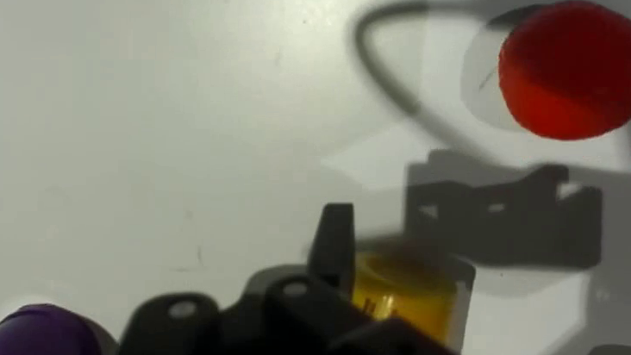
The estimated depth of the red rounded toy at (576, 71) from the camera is 0.166 metres.
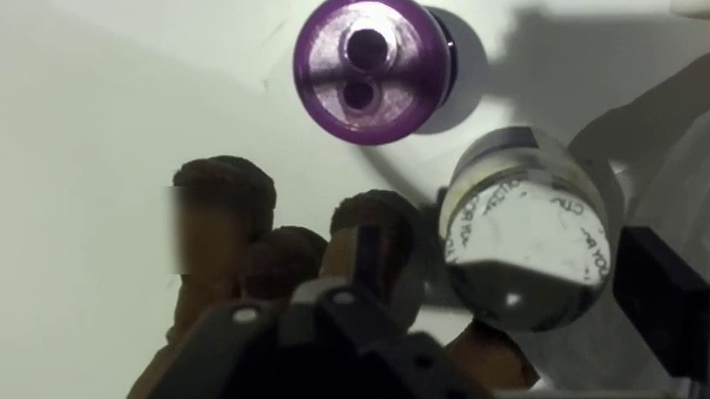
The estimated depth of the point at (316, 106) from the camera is 0.177 metres.
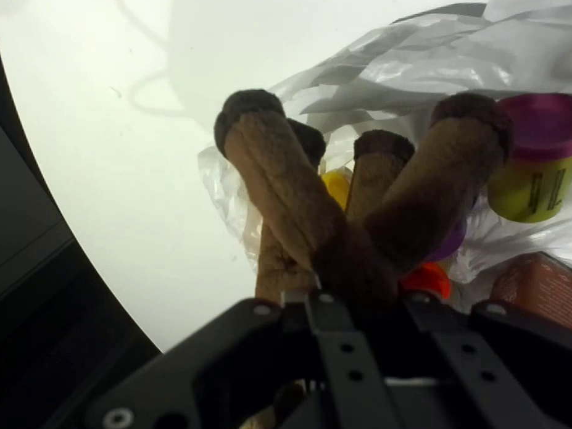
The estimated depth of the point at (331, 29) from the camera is 0.282 metres.
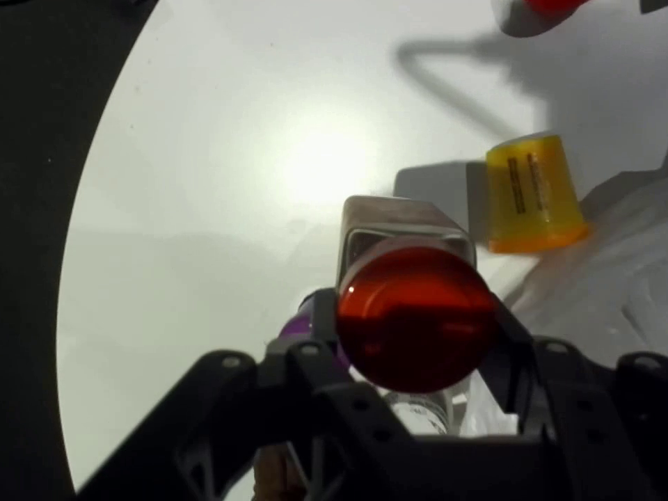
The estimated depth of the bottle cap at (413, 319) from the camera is 0.146 metres.
